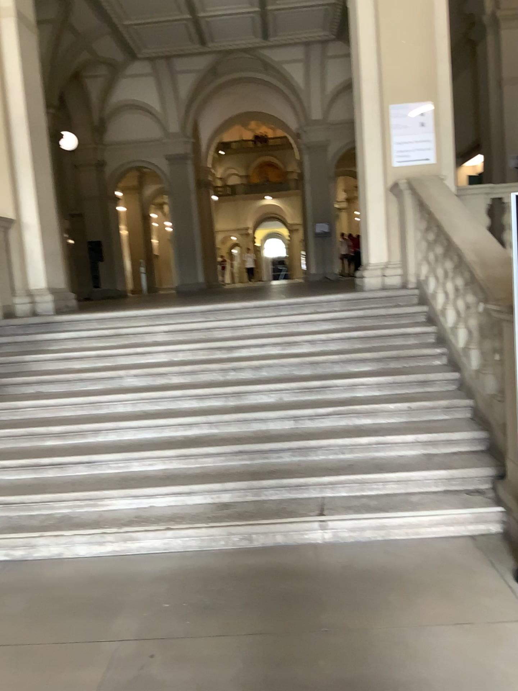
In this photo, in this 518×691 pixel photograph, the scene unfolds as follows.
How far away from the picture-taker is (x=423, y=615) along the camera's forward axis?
99.9 inches

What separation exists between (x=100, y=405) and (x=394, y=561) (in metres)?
2.54

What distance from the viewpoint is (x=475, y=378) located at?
409 centimetres

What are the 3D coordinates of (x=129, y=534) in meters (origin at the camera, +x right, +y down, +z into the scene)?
(-0.77, 1.17, 3.44)

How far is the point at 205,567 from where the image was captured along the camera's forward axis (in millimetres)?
3121

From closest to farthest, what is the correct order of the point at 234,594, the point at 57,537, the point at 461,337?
the point at 234,594 → the point at 57,537 → the point at 461,337

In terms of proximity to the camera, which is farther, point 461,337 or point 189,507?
point 461,337

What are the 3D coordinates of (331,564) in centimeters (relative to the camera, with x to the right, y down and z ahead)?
(39, 120, 306)

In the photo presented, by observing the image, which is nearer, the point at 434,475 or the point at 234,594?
the point at 234,594

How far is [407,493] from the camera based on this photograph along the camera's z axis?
3.47 meters

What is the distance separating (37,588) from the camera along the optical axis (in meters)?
3.03

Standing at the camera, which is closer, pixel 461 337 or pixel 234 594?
pixel 234 594

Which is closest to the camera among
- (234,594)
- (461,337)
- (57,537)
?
(234,594)

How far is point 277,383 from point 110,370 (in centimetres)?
148

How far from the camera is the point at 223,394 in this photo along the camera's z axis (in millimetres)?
4547

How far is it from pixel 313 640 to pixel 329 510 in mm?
1075

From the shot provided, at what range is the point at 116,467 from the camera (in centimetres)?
386

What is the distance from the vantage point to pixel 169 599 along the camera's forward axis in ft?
9.29

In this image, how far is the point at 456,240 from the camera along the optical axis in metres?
4.31

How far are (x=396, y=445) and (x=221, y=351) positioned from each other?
1809mm

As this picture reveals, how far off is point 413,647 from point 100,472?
2.26 metres

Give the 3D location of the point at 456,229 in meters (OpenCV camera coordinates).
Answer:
(1.47, -0.80, 4.28)

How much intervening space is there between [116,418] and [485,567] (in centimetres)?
271
